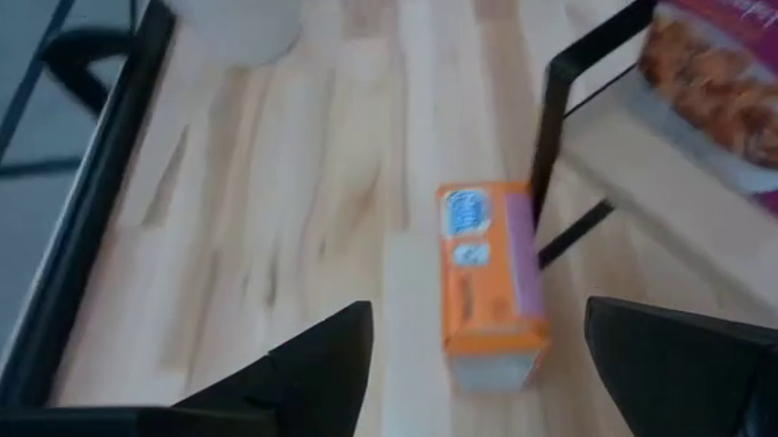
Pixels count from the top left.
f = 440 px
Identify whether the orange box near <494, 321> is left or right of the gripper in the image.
Looks like right.
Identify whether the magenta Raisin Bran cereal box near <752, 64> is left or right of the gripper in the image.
Looks like right.
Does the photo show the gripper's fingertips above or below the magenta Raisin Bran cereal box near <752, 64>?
In the photo, the gripper's fingertips are below the magenta Raisin Bran cereal box near <752, 64>.
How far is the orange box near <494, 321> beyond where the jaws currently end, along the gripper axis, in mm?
That'd be 42 mm.
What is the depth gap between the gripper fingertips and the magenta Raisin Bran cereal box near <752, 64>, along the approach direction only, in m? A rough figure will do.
That'd be 0.04 m.
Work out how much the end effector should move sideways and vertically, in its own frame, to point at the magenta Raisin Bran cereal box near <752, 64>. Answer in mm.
The gripper should go 83 mm to the right and 61 mm up.
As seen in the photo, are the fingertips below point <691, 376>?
No.
